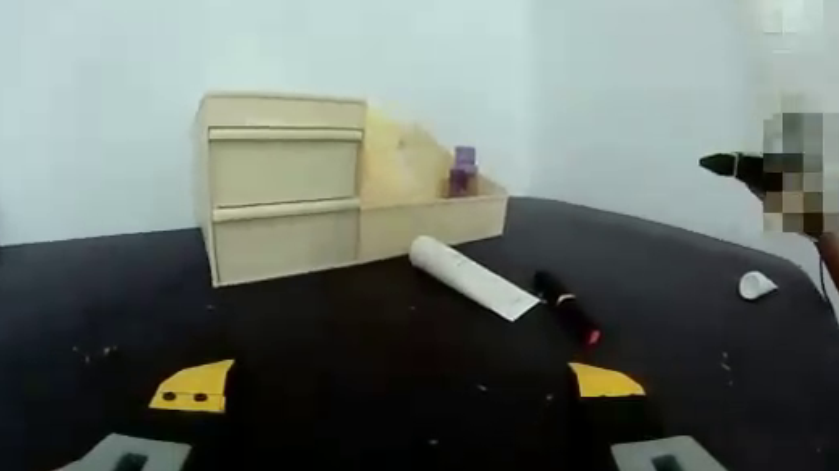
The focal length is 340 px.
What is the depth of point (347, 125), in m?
0.276
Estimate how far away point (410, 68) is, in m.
0.542
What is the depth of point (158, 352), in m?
0.147
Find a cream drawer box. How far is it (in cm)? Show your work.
Pixel: (262, 166)
Endpoints: (284, 129), (284, 202)
Span in pixels = 202 - 129 = 73 px
True span ≈ 5.7 cm
Distance from the camera = focal length × true span / span in pixels = 340 × 5.7 / 73 = 26.5 cm
